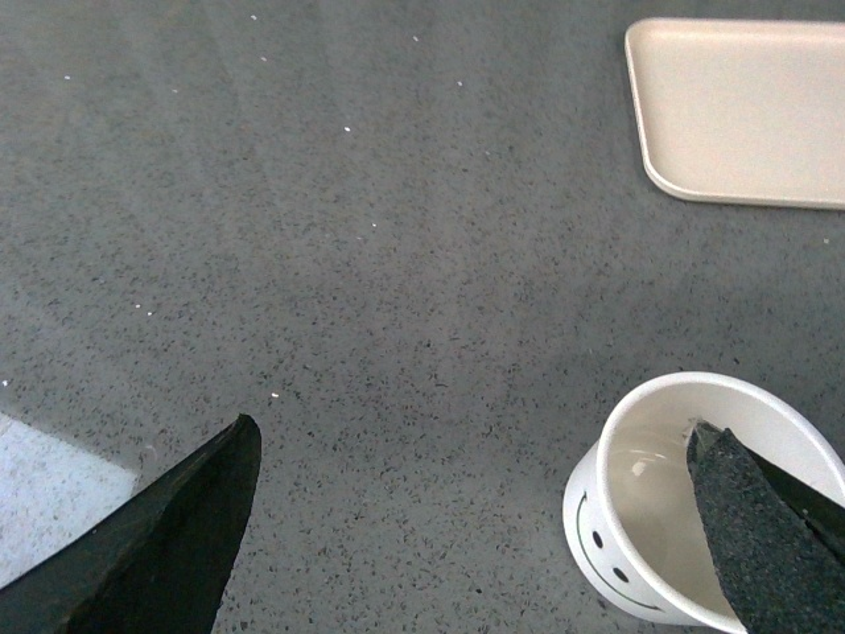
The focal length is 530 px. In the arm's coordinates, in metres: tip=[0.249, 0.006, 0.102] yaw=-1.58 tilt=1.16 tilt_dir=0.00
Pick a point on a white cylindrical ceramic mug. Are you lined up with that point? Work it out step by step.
White cylindrical ceramic mug: pixel (609, 525)
Spot straight below the gripper: (434, 600)
Offset right in the picture ≈ 0.058 m
Offset up in the picture ≈ 0.011 m
Picture right, in the arm's axes = (cos(yaw), sin(yaw)) = (cos(-1.58), sin(-1.58)) = (-0.009, -1.000)
Picture up, in the arm's axes = (-sin(yaw), cos(yaw)) = (1.000, -0.009)
Move = offset right · picture right + offset up · picture up = 0.058 · (-0.009, -1.000) + 0.011 · (1.000, -0.009) = (0.010, -0.058) m
New position = tip + move = (0.249, 0.006) + (0.010, -0.058) = (0.259, -0.052) m
Distance to move = √(0.010² + (-0.058)²) = 0.059 m
Lined up (within 0.02 m)? 0.059 ≥ 0.02, so no
